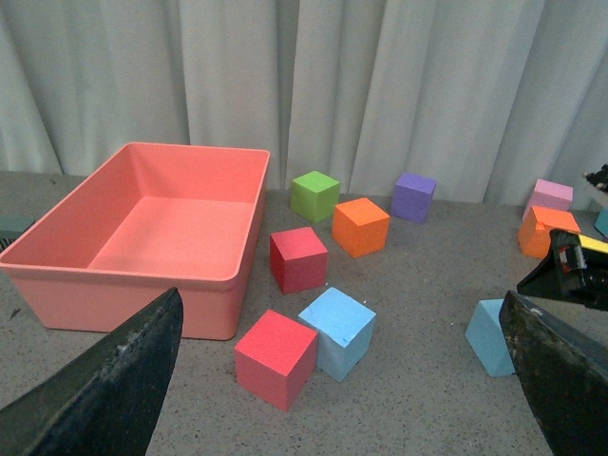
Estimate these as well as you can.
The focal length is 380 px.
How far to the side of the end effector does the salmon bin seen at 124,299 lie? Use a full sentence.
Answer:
The side-to-side move that centers the gripper on the salmon bin seen at 124,299 is 19.4 cm left.
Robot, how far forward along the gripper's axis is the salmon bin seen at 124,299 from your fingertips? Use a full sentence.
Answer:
Measured along the approach axis, the fingertips are short of the salmon bin seen at 124,299 by 22.4 cm.
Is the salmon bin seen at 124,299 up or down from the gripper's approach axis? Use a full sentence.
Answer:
In the gripper's own frame, the vertical direction toward the salmon bin seen at 124,299 is down.
